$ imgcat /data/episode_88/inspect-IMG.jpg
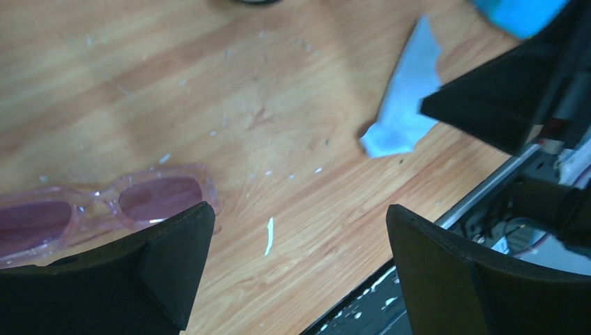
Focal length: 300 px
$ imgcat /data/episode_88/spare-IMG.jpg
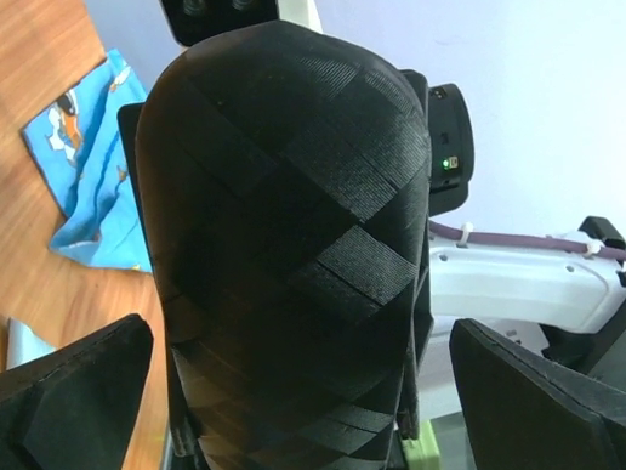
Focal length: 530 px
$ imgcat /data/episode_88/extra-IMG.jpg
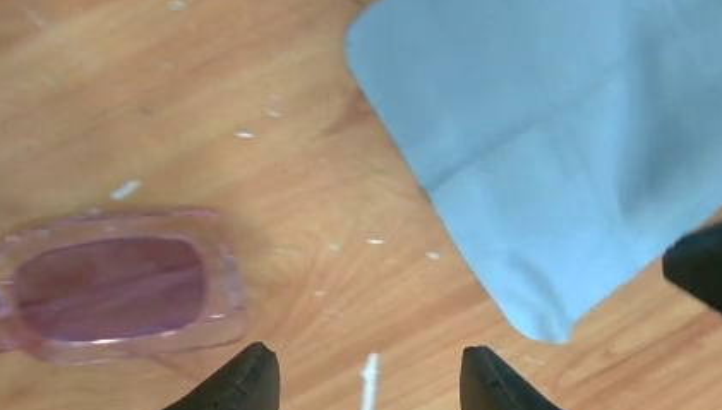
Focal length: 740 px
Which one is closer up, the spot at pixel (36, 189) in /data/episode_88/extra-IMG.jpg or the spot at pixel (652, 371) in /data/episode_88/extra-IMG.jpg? the spot at pixel (36, 189) in /data/episode_88/extra-IMG.jpg
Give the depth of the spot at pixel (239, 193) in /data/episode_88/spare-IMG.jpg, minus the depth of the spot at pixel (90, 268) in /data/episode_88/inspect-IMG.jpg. 3 cm
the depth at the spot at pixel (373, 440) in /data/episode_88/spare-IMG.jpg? about 14 cm
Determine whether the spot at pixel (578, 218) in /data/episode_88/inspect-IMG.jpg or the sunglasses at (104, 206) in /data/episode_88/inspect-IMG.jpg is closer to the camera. the sunglasses at (104, 206) in /data/episode_88/inspect-IMG.jpg
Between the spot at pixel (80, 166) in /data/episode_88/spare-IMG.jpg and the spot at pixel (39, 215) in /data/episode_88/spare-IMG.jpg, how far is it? about 8 cm
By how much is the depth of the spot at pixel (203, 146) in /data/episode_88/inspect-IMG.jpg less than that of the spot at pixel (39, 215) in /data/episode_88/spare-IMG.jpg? 11 cm
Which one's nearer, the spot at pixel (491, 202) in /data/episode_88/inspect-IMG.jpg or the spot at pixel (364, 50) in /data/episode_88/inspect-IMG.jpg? the spot at pixel (364, 50) in /data/episode_88/inspect-IMG.jpg
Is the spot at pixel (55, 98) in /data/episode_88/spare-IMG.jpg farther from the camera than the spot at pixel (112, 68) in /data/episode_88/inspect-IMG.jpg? yes
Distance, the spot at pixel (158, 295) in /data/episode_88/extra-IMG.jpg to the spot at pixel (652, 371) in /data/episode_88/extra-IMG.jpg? about 20 cm
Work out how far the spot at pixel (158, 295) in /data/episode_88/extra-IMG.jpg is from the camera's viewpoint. about 20 cm
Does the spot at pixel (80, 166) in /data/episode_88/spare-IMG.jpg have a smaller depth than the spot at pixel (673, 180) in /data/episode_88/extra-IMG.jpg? no
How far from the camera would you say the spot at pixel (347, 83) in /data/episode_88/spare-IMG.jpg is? about 9 cm
